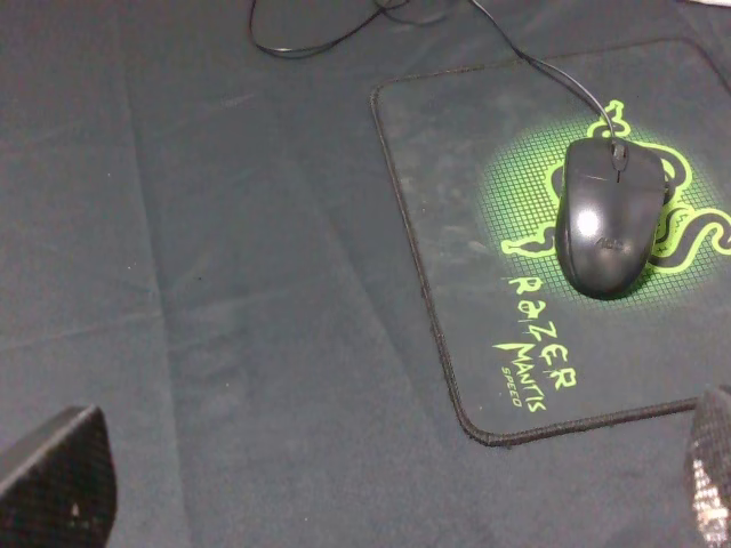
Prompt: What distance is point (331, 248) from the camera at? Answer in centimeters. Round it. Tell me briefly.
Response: From the lens, point (331, 248) is about 42 cm away.

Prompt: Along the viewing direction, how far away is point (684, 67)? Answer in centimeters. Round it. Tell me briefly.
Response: From the lens, point (684, 67) is about 49 cm away.

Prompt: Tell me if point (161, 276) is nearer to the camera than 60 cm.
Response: yes

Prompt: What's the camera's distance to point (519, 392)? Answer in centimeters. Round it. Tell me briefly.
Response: The depth of point (519, 392) is 37 cm.

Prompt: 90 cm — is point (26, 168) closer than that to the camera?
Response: yes

